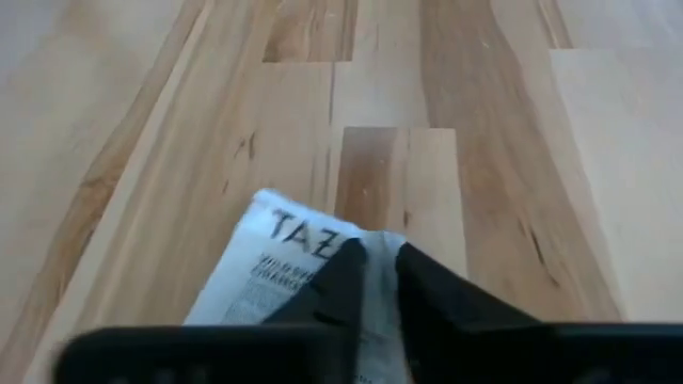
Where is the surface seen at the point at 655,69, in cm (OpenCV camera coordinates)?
(12.5, -5.0, 13.8)

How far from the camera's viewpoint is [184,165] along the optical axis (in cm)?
13.1

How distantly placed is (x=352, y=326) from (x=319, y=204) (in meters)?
0.06

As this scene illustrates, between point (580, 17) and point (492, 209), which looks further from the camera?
point (580, 17)

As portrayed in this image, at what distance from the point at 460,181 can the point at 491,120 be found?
0.102 ft

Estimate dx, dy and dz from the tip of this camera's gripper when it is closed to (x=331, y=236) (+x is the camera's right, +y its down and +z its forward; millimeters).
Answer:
(-15, -5, 1)

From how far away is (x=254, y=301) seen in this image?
0.328 feet

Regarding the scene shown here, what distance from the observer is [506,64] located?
0.477ft

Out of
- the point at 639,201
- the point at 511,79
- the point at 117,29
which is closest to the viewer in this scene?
the point at 639,201

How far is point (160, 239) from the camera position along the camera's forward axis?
11.7 centimetres

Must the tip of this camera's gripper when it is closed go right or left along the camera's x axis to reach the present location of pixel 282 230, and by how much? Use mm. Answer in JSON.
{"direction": "left", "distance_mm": 31}

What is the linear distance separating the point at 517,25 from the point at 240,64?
5.02 inches

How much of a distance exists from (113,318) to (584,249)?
14.7 cm

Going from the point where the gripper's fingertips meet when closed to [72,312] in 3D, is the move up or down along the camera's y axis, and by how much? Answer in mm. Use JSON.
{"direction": "down", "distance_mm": 19}

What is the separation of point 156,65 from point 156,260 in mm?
98

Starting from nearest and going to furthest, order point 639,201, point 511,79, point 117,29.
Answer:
point 639,201, point 511,79, point 117,29

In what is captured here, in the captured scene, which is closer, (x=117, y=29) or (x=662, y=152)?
(x=662, y=152)

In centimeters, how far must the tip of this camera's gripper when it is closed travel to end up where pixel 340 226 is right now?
1.5

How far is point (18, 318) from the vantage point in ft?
0.35

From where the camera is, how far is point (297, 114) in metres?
0.14

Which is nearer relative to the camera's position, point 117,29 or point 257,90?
point 257,90

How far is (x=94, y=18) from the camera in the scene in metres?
0.18

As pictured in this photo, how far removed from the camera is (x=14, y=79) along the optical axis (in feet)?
0.53

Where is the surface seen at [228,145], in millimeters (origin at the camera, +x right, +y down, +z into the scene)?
(-46, -19, 134)

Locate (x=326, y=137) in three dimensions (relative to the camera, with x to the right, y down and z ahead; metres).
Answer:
(-0.008, -0.022, 0.133)

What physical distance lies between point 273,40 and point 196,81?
0.134 feet

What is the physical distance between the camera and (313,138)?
13.4 centimetres
